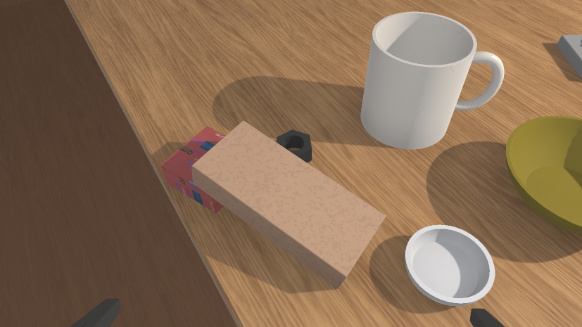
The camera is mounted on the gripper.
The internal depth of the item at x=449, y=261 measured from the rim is 1.3 cm.
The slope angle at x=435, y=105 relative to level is 90°.
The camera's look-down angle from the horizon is 48°.
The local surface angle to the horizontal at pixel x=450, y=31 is 90°.
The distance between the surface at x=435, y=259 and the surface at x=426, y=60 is 21.1 cm.
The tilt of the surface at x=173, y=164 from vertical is 90°.
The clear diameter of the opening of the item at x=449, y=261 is 5.7 cm.
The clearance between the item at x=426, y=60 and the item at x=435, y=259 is 10.0 cm.
